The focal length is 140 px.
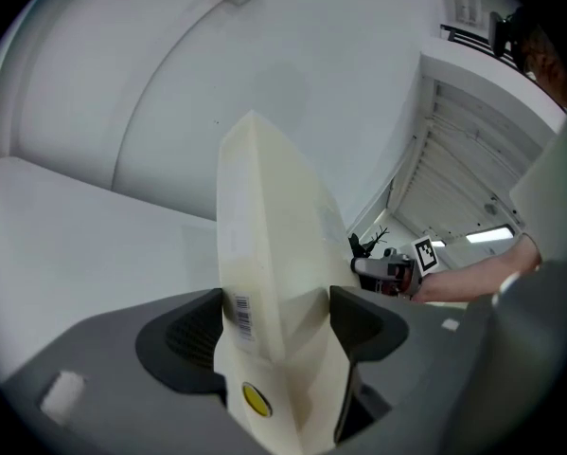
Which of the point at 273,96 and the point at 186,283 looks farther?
the point at 273,96

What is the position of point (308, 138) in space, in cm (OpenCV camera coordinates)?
(8.8, -31.2, 44.8)

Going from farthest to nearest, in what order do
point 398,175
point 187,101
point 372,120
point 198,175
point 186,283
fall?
1. point 398,175
2. point 372,120
3. point 198,175
4. point 187,101
5. point 186,283

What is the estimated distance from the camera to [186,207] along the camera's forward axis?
13.78 inches

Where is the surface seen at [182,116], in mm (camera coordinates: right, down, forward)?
(-212, -230, 210)

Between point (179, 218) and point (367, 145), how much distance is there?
0.989 m

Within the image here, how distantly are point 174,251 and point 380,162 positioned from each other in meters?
1.451

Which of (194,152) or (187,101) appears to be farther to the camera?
(194,152)

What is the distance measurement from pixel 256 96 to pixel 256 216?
37.2 centimetres

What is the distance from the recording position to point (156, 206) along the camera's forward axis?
8.96 inches

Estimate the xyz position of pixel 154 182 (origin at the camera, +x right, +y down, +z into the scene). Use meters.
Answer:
(-0.303, -0.103, 0.258)

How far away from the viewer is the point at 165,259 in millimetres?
173

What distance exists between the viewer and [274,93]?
0.282m

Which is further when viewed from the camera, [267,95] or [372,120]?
[372,120]

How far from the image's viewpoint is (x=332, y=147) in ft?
1.807

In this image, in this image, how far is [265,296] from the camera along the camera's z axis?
64 mm

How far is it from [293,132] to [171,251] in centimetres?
45.0

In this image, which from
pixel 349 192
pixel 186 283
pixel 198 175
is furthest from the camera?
pixel 349 192

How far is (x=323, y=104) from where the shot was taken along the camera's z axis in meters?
0.380

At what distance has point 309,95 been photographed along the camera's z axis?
33.2cm

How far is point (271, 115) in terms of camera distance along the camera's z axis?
1.057 feet

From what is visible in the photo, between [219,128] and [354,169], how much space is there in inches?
31.80
